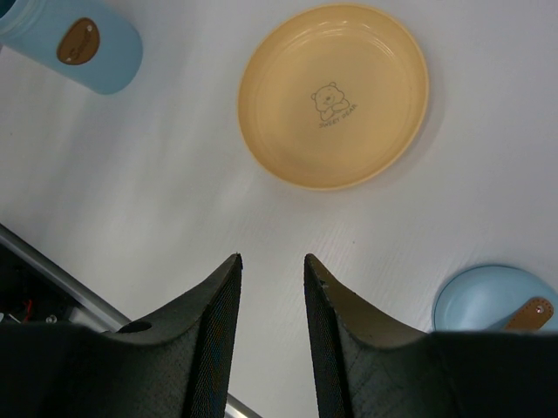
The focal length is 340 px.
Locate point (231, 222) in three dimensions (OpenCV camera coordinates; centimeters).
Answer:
(-5.5, 1.2, 39.9)

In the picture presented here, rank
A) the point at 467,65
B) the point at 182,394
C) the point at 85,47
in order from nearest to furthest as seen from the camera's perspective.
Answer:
the point at 182,394
the point at 467,65
the point at 85,47

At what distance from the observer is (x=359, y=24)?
1.167 feet

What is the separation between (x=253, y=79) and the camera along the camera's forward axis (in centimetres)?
38.5

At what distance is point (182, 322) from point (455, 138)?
33.8cm

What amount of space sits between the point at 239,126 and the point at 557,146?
307mm

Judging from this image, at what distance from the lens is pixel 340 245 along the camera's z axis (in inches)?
14.17

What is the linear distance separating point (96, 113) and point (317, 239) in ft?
1.169

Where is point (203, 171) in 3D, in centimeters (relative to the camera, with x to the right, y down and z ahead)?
(-9.1, -5.0, 41.5)

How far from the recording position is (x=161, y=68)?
0.446m

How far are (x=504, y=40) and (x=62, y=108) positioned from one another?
0.561 m

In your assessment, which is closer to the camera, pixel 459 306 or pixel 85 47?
pixel 459 306

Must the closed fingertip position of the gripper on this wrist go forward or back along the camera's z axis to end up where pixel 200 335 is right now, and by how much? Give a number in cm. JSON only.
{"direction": "back", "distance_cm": 7.6}

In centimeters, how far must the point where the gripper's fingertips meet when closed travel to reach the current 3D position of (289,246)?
22.9

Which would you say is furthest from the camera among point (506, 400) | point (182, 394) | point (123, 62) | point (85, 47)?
point (123, 62)

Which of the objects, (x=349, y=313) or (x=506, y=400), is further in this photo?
(x=349, y=313)

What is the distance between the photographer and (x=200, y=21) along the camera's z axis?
1.423 feet

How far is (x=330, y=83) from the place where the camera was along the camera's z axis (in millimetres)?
372

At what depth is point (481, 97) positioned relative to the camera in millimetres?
330

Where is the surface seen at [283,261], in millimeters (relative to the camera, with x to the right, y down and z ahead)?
(5, 55, 377)

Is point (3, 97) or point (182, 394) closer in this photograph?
point (182, 394)

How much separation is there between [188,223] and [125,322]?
6.03 inches

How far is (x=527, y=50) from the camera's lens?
0.321m

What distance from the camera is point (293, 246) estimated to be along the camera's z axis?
1.229ft

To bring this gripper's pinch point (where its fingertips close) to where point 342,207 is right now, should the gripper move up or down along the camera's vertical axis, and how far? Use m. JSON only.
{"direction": "up", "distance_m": 0.025}

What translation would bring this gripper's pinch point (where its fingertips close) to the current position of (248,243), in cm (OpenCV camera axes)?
(-3.0, 1.6, 24.1)

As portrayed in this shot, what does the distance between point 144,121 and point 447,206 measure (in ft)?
1.243
